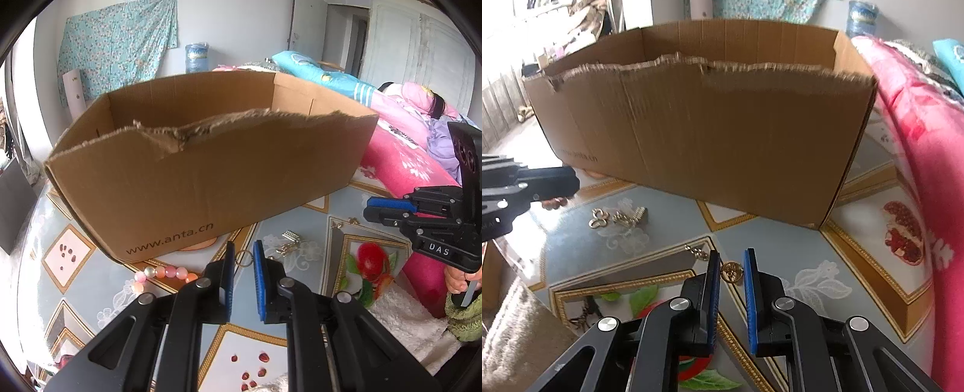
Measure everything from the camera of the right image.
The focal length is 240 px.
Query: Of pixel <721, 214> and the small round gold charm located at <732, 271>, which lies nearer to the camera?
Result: the small round gold charm located at <732, 271>
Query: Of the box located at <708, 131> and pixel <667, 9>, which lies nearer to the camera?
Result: the box located at <708, 131>
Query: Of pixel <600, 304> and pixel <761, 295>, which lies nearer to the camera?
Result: pixel <761, 295>
